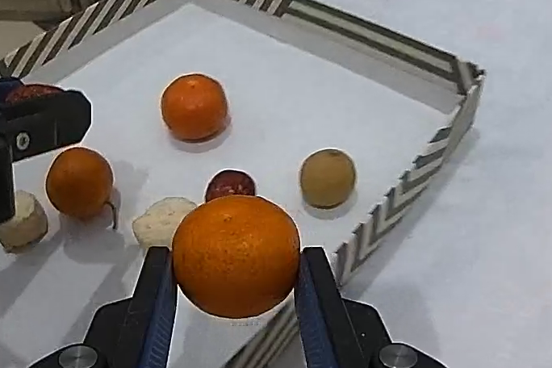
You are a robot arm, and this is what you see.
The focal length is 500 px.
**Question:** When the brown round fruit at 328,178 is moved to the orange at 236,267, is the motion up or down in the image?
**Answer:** Down

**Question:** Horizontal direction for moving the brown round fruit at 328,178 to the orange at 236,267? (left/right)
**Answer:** Left

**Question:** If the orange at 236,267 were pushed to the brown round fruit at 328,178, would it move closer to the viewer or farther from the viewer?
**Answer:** Farther

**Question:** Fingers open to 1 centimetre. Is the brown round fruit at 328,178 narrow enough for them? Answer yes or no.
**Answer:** No

